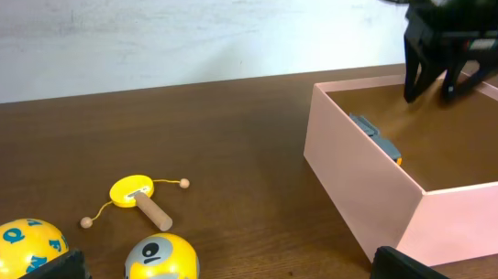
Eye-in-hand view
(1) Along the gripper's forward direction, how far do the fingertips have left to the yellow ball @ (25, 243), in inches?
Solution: Approx. 4.0 inches
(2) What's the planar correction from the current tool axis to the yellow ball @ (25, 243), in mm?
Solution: Left 157 millimeters, then down 84 millimeters
